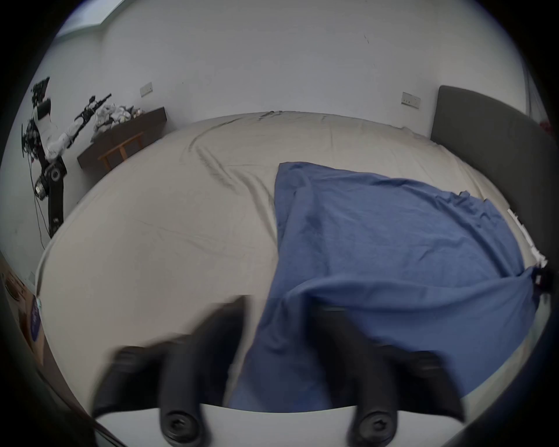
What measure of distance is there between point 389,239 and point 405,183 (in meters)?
0.180

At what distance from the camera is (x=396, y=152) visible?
1.421 feet

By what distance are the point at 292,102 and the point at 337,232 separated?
3.779 ft

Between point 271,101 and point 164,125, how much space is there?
1.002 meters

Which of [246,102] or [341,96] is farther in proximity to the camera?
[246,102]

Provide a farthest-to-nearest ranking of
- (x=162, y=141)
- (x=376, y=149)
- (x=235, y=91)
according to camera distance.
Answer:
1. (x=235, y=91)
2. (x=162, y=141)
3. (x=376, y=149)

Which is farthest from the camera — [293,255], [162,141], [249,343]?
[162,141]

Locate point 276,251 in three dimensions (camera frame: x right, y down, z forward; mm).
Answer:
(-4, 29, 180)

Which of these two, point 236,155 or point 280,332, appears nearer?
point 280,332

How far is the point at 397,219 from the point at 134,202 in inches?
20.14

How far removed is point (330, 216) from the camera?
0.700 ft

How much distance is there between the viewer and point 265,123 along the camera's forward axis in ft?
2.244

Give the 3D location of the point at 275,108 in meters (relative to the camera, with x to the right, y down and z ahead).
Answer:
(-0.033, -0.829, 0.998)

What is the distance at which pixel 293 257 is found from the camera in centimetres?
15.8

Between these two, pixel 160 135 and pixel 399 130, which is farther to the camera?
pixel 160 135

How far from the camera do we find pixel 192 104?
982 mm

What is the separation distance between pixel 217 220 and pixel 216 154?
11.26 inches

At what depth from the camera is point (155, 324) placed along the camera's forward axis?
0.383 feet

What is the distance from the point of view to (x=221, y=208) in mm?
239

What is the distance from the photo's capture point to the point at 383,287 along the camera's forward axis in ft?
0.400

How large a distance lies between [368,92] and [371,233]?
122.3 cm

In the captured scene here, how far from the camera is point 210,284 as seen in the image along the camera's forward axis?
0.502 feet

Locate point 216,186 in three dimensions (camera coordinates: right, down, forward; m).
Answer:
(-0.116, -0.070, 0.287)
